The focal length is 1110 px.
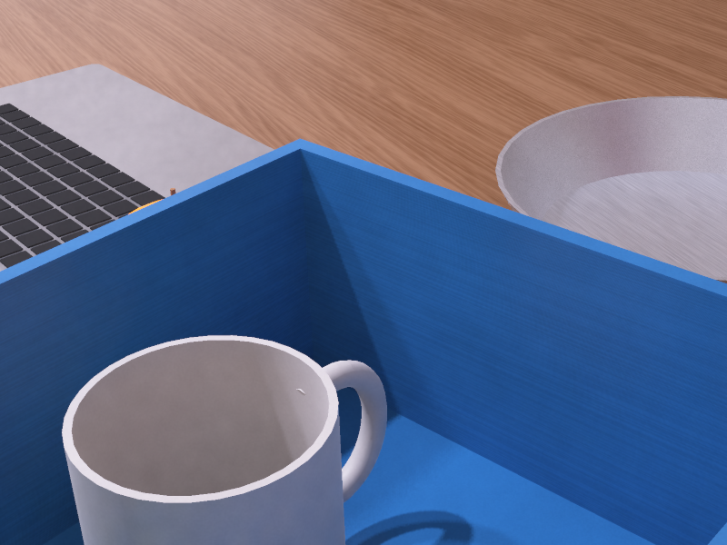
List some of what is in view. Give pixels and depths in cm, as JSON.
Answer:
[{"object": "mug", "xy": [218, 444], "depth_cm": 42.1}]

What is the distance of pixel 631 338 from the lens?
0.396m

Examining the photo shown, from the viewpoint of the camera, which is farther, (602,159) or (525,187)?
(602,159)

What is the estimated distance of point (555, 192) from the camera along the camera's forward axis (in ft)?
2.256

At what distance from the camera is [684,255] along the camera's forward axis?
62.2 cm

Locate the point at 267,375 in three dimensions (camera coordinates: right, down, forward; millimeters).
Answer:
(-35, 37, 400)

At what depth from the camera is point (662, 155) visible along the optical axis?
71.9 cm

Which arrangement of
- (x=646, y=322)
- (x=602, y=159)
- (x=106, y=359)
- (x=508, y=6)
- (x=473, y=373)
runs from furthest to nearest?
1. (x=508, y=6)
2. (x=602, y=159)
3. (x=473, y=373)
4. (x=106, y=359)
5. (x=646, y=322)

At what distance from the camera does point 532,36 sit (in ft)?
3.207

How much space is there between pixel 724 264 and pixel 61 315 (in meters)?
0.372

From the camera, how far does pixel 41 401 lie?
1.359 ft

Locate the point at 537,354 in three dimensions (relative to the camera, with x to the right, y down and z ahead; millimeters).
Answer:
(68, 32, 431)

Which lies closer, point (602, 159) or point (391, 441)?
point (391, 441)

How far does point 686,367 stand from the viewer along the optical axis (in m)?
0.385

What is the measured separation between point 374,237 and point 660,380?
13.6cm

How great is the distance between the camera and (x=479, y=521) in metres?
0.442

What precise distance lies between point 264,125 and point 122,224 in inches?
16.03

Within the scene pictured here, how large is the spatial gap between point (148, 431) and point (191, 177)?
0.332 metres
